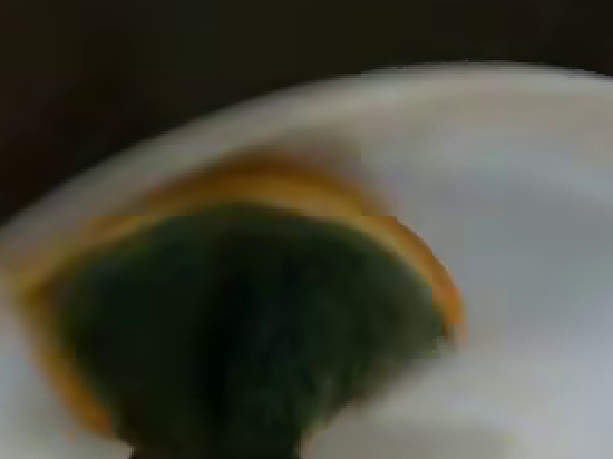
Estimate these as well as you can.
Determine whether the surface at (609, 366) is positioned at a distance of less than 70 mm from the camera.
a: No
b: Yes
=> a
Looking at this photo, what's the depth of the sponge at pixel (241, 313)?
a: 95 mm
b: 152 mm
=> a
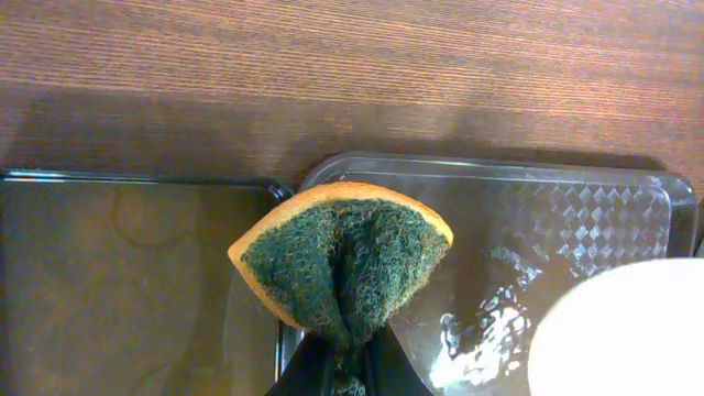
Determine whether the surface at (480, 155) is positioned at a distance of less than 200 mm from the camera.
a: No
b: Yes
=> a
Looking at this photo, what's the depth of the surface at (532, 292)?
a: 102 mm
b: 183 mm
c: 328 mm
d: 57 mm
=> c
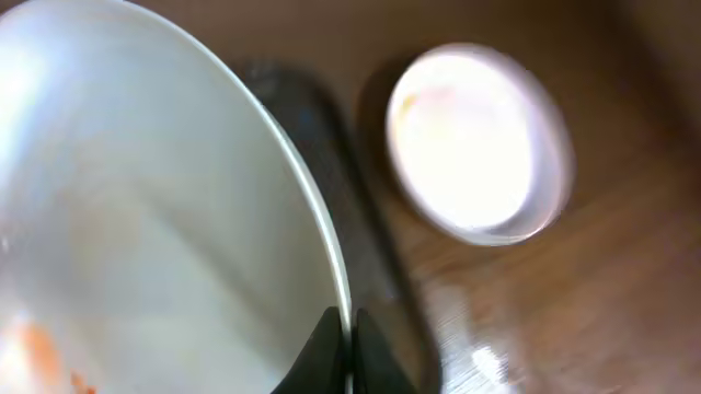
Determine whether the plate at pixel (144, 220) is positioned at a distance of less than 300 mm from the camera.
a: Yes
b: No
=> a
Looking at this photo, what's the depth of the surface at (572, 33)?
a: 468 mm
b: 869 mm
=> a
